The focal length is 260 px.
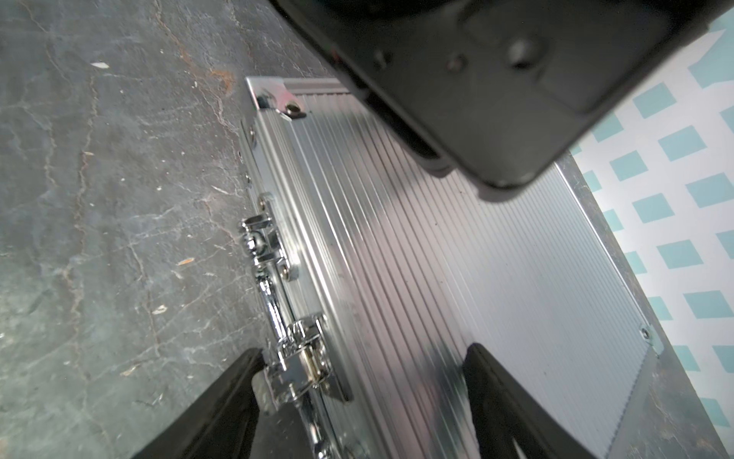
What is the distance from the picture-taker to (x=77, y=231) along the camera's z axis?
10.9 centimetres

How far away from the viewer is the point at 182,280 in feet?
0.392

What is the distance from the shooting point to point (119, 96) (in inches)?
5.30

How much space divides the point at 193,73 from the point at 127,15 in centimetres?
4.6

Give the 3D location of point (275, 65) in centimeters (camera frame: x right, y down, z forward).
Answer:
(-6.3, -10.7, 18.9)

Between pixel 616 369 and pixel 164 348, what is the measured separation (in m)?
0.231

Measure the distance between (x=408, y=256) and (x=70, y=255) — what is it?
0.139m

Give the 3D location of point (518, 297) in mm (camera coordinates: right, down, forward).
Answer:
(79, 35, 128)

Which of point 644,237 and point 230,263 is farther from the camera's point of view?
point 644,237

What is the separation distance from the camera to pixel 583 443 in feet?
0.373

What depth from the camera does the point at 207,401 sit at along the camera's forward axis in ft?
0.228

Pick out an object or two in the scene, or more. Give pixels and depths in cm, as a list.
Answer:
- chrome latch (302,368): 8.9 cm

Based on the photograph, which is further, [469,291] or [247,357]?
[469,291]

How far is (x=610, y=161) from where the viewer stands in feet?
1.244

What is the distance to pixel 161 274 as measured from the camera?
0.384 feet

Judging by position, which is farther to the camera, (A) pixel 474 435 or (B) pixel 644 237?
(B) pixel 644 237

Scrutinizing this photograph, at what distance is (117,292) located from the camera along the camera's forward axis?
0.355ft

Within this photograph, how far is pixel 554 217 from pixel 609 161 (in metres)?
0.327
